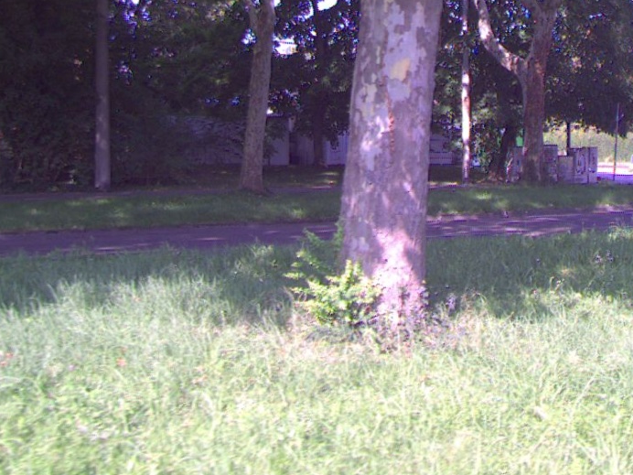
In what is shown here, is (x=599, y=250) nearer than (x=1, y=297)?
No

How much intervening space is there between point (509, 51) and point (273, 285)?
22.9m

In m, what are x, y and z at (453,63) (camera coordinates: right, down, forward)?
(5.27, -6.45, 34.02)

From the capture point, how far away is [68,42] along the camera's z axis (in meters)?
28.0

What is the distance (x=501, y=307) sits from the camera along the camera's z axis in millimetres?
6773

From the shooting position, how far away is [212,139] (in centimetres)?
4151

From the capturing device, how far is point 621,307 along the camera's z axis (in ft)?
20.9

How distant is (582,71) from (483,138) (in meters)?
4.43

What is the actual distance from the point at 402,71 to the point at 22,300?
3380mm

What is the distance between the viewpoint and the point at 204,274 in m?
7.98

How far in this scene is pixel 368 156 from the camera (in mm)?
5828

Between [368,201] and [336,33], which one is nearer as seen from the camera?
[368,201]

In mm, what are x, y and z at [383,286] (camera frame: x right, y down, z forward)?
(453, 305, 5987)

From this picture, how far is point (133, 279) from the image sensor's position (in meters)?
7.27

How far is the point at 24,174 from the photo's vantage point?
28706 millimetres

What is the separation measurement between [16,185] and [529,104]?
15.6m

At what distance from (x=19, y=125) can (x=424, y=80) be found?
22.5 metres

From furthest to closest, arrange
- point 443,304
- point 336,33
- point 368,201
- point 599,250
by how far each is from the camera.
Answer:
point 336,33 > point 599,250 > point 443,304 > point 368,201

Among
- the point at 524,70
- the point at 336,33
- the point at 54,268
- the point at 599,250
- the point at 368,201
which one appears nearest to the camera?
the point at 368,201

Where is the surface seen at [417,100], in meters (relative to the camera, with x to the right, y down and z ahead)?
(0.67, -0.87, 5.84)

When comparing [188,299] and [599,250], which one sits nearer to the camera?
[188,299]

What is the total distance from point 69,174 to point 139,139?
2217 mm

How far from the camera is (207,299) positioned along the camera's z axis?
6916 mm
